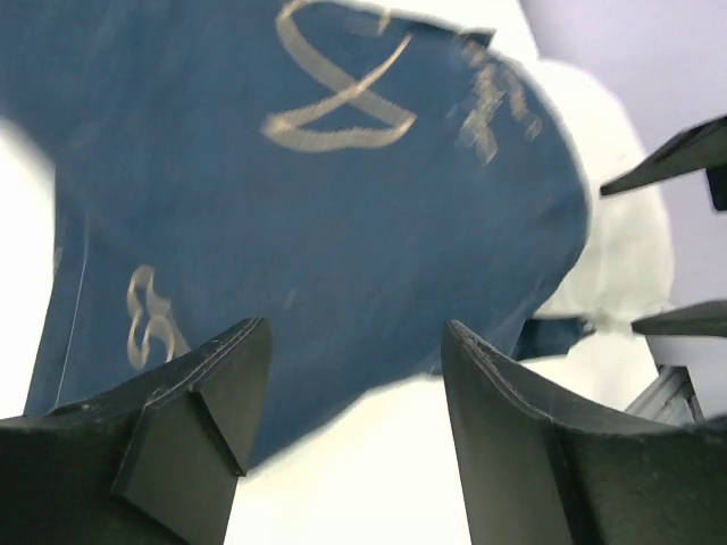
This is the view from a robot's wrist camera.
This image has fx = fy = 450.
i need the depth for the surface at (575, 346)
around 24.7 inches
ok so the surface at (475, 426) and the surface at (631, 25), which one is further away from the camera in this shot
the surface at (631, 25)
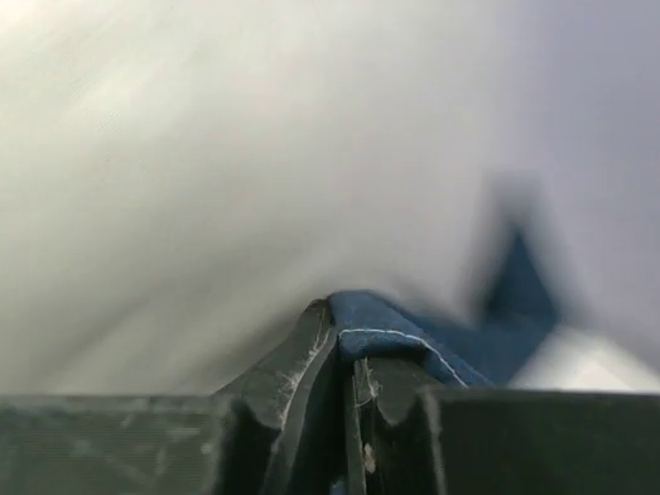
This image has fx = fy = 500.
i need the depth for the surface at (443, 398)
around 1.3 inches
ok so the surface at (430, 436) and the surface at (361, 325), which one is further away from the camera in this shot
the surface at (361, 325)
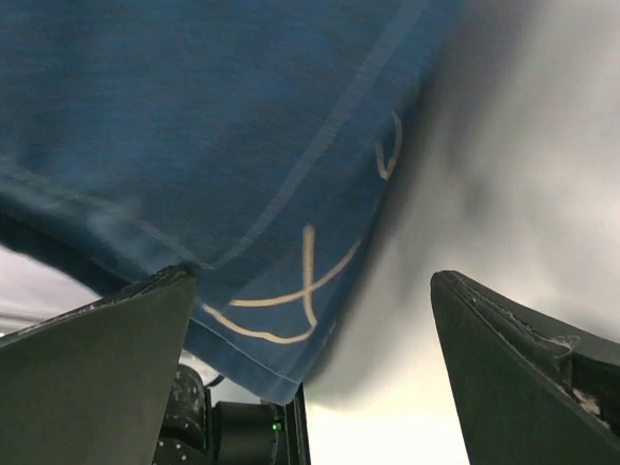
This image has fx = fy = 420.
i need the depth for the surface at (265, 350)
around 9.1 inches
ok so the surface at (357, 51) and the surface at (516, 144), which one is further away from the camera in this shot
the surface at (516, 144)
